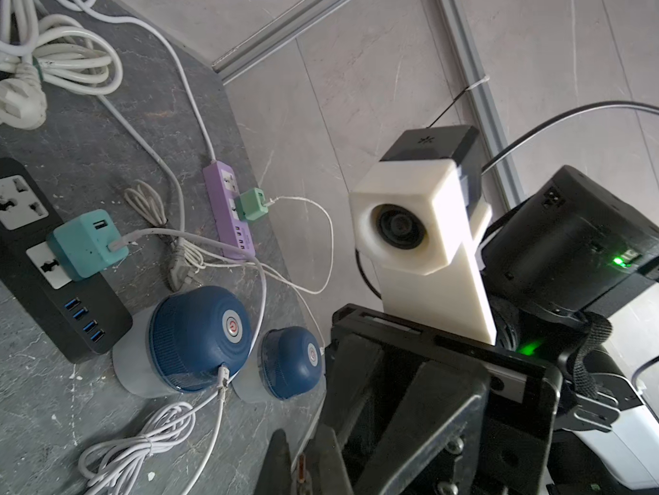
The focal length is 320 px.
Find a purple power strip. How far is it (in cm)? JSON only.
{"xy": [219, 177], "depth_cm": 52.6}
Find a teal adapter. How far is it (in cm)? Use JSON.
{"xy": [79, 241], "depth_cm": 24.3}
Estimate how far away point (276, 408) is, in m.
0.527
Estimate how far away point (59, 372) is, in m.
0.262
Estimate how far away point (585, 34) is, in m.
0.560
